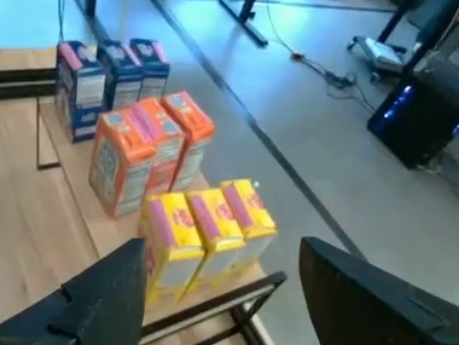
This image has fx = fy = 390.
**Question:** How much further along its pointing direction must the tool tip go to reach the level of the blue box seen at (80, 87)?
**Answer:** Roughly 421 mm.

**Question:** How far away from the fingertips is the yellow cereal box seen at (174, 252)?
**Answer:** Close to 251 mm.

**Question:** The orange box seen at (152, 120): how far in front of the fingers, along the direction the hand points?
**Answer:** The orange box seen at (152, 120): 373 mm.

**Question:** aligned with the orange box seen at (152, 120) within 50 mm? (yes/no)
**Answer:** No.

